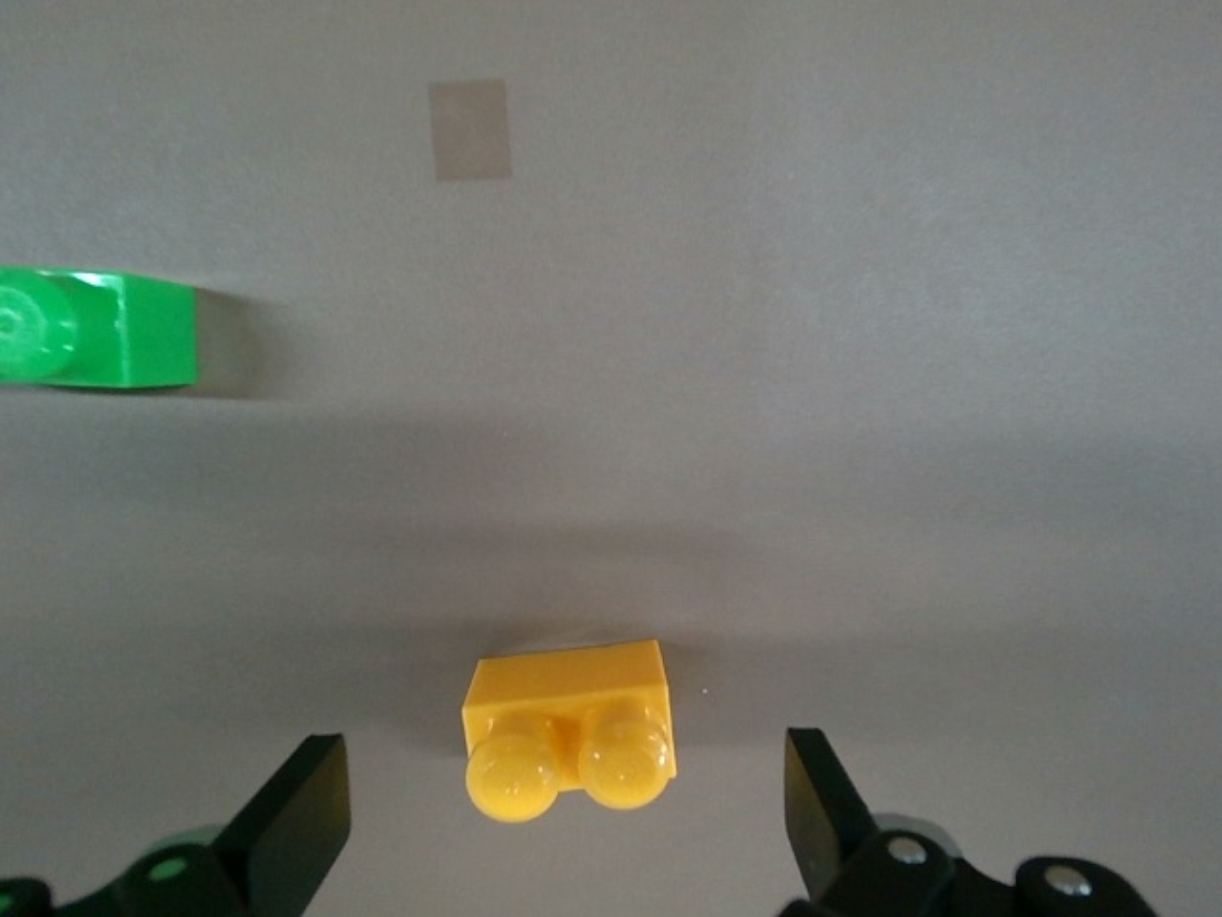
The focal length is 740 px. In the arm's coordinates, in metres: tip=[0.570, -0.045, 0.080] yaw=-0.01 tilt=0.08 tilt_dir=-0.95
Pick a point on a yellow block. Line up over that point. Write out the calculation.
Yellow block: at (569, 725)
Spot straight below the gripper: (574, 611)
Error right in the image ≈ -0.002 m
Error up in the image ≈ -0.025 m
Image right, in the arm's axes = (cos(yaw), sin(yaw)) = (cos(-0.01), sin(-0.01)) = (1.000, -0.010)
Image up, in the arm's axes = (-sin(yaw), cos(yaw)) = (0.010, 1.000)
Move = error right × image right + error up × image up = -0.002 × (1.000, -0.010) + (-0.025) × (0.010, 1.000) = (-0.002, -0.025) m
Goal = tip + move = (0.570, -0.045) + (-0.002, -0.025) = (0.568, -0.070) m
Distance to move = √((-0.002)² + (-0.025)²) = 0.025 m
Lined up before moving (within 0.02 m)? 0.025 ≥ 0.02, so no
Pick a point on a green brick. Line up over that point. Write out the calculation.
Green brick: at (96, 329)
Spot straight below the gripper: (574, 611)
Error right in the image ≈ -0.120 m
Error up in the image ≈ 0.094 m
Image right, in the arm's axes = (cos(yaw), sin(yaw)) = (cos(-0.01), sin(-0.01)) = (1.000, -0.010)
Image up, in the arm's axes = (-sin(yaw), cos(yaw)) = (0.010, 1.000)
Move = error right × image right + error up × image up = -0.120 × (1.000, -0.010) + 0.094 × (0.010, 1.000) = (-0.119, 0.095) m
Goal = tip + move = (0.570, -0.045) + (-0.119, 0.095) = (0.451, 0.050) m
Distance to move = √((-0.119)² + 0.095²) = 0.152 m
Lined up before moving (within 0.02 m)? 0.152 ≥ 0.02, so no
